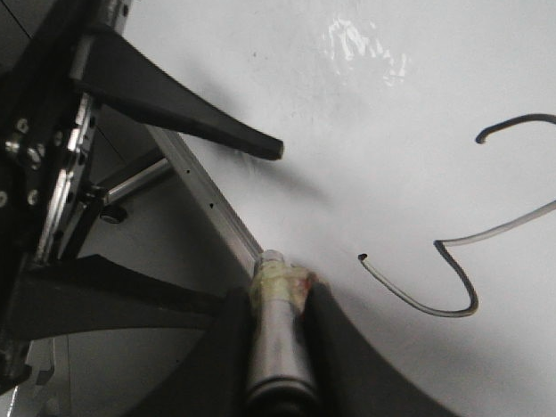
(1) How far away does the marker barrel at (276, 354) sit from the point where this was shot?
1) 0.086 m
2) 0.025 m
3) 0.037 m
4) 0.057 m
Solution: 1
(2) The surface at (290, 99) is less than 0.2 m from camera, true?
1) Yes
2) No
Solution: 2
(3) Of the surface at (236, 20) and the surface at (46, 320), which one is farther from the camera?
1) the surface at (236, 20)
2) the surface at (46, 320)
Solution: 1
(4) The surface at (46, 320) is how far from the marker barrel at (276, 354)?
1) 0.095 m
2) 0.049 m
Solution: 1
(5) What is the Euclidean distance between the surface at (60, 318) and the surface at (258, 116)?
1) 0.112 m
2) 0.158 m
3) 0.079 m
Solution: 2
(6) Distance of the surface at (445, 51) from the lens?
1) 0.184 m
2) 0.369 m
3) 0.092 m
Solution: 1
(7) What's the depth of the surface at (60, 318) in this frame?
1) 0.089 m
2) 0.145 m
Solution: 2
(8) What's the distance to the surface at (458, 325) from the camera position?
1) 0.091 m
2) 0.391 m
3) 0.189 m
4) 0.044 m
Solution: 3
